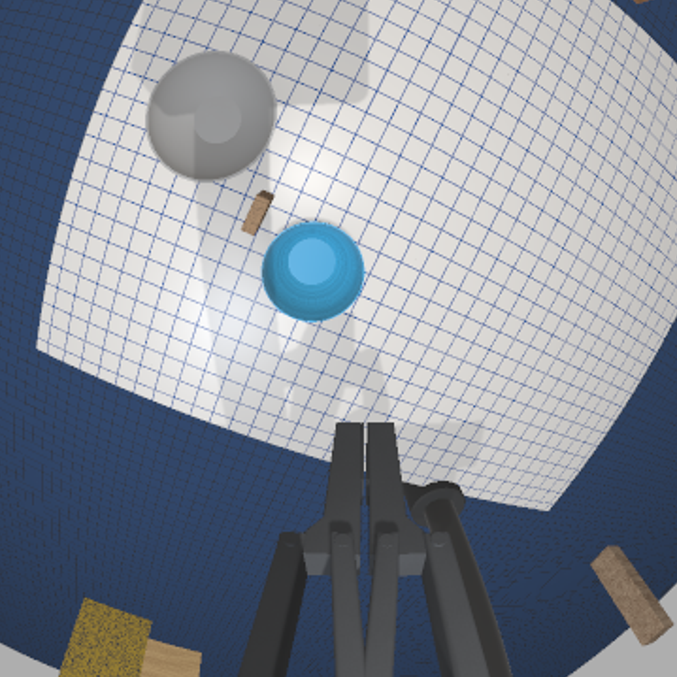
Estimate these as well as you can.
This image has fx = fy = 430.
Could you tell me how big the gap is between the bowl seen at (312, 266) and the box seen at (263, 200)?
1.8 centimeters
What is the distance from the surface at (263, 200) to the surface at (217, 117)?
12.7 centimeters
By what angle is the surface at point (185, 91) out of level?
41 degrees
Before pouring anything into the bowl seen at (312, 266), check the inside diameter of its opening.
10.4 centimeters
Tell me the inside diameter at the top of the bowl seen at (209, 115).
13.1 centimeters
